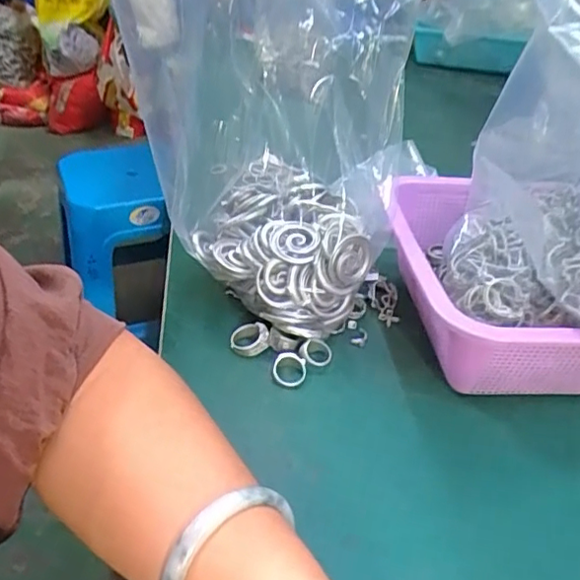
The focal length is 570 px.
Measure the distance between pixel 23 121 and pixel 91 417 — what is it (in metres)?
2.46

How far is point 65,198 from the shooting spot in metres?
1.11

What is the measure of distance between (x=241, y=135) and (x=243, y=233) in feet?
0.30

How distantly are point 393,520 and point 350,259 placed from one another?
0.575 ft

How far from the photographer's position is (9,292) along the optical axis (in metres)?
0.26

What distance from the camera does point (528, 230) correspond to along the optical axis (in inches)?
15.50

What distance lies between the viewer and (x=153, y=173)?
118.5 centimetres

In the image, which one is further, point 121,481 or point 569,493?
point 569,493

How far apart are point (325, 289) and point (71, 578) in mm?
275

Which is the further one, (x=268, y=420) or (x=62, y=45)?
(x=62, y=45)

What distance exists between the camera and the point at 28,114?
2.39 m

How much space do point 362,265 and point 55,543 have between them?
294mm

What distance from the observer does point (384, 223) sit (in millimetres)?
434

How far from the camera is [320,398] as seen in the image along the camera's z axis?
384mm

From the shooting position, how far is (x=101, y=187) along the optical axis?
1142 mm

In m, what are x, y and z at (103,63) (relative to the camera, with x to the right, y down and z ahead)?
(-0.728, -0.882, 2.208)

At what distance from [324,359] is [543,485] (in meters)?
0.16

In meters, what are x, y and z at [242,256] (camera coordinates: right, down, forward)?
(-0.036, -0.025, 0.423)

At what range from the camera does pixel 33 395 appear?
0.25m

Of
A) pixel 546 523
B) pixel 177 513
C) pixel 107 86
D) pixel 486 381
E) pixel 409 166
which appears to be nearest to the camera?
pixel 177 513

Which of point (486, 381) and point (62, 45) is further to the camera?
point (62, 45)

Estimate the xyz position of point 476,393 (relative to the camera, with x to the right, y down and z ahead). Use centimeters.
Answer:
(13.0, 7.2, 39.4)

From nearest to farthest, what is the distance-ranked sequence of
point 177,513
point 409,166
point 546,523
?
point 177,513 < point 546,523 < point 409,166
